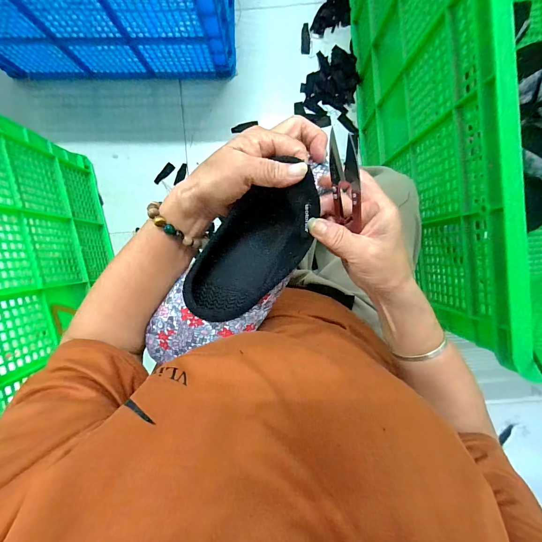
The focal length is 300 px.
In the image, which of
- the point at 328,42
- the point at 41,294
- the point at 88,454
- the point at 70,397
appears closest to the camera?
the point at 88,454

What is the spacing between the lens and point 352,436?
0.202m

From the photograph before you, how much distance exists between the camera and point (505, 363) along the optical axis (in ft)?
1.288

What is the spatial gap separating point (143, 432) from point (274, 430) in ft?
0.259

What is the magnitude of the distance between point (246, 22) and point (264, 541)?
1134 millimetres

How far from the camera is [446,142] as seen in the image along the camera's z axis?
1.614ft

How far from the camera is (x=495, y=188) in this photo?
1.227 ft

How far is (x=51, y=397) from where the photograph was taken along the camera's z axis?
0.213 meters

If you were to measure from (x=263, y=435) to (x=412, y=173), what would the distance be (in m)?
0.588

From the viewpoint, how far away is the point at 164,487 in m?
0.159

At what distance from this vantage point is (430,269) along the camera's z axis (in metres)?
0.585

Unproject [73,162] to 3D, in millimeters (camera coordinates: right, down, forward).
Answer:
(-532, -292, 803)

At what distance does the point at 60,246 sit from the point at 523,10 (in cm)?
148.0

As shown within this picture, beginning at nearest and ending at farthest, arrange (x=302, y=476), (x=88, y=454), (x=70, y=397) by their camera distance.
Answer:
1. (x=88, y=454)
2. (x=302, y=476)
3. (x=70, y=397)

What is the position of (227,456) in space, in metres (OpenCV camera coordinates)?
(-0.026, 0.111, 0.179)

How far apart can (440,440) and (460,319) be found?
336mm

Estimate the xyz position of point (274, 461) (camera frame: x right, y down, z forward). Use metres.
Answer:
(0.002, 0.114, 0.179)

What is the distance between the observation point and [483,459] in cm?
26.0

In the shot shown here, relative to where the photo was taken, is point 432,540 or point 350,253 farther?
point 350,253

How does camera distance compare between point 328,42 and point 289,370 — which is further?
point 328,42

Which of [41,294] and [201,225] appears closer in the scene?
[201,225]

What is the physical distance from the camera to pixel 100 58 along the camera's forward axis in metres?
0.797

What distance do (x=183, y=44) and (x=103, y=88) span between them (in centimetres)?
31.3
